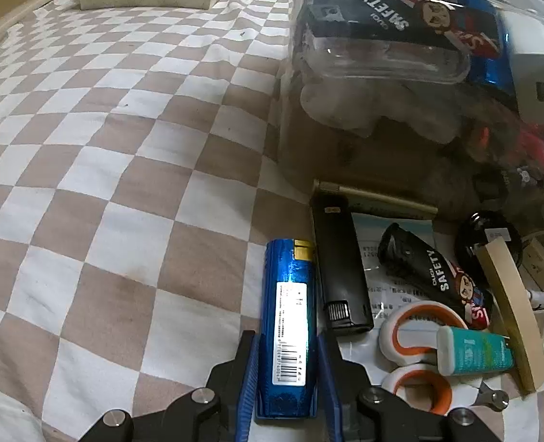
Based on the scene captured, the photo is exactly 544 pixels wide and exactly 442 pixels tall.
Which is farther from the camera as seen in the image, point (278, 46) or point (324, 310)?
point (278, 46)

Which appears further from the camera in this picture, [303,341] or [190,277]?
[190,277]

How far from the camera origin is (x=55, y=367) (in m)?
0.102

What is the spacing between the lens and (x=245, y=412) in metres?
0.073

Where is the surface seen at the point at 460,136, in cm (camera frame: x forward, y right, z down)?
(14.4, 10.9, -5.4)

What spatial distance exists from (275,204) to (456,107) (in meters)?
0.120

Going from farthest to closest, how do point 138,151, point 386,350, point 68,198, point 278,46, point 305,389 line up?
point 278,46 > point 138,151 > point 68,198 > point 386,350 > point 305,389

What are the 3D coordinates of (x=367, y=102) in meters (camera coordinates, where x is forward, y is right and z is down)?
(0.147, 0.050, -0.066)

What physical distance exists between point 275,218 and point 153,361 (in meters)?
0.102

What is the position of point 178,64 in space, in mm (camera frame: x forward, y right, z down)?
(271, -99, -168)

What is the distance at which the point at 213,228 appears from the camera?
16.0 centimetres

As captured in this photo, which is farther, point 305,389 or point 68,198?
point 68,198

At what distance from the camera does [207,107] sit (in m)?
0.225

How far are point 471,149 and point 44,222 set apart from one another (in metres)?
0.265

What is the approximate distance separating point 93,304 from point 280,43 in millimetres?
355

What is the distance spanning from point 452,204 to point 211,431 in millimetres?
206

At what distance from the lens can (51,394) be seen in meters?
0.094

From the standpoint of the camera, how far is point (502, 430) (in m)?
0.104

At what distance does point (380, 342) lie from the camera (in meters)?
0.129

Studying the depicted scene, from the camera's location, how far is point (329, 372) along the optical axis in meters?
0.084

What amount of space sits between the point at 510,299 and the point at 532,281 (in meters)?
0.078

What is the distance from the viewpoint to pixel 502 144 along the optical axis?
135 millimetres

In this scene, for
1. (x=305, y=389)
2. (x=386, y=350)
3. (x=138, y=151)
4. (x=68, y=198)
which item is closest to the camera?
(x=305, y=389)
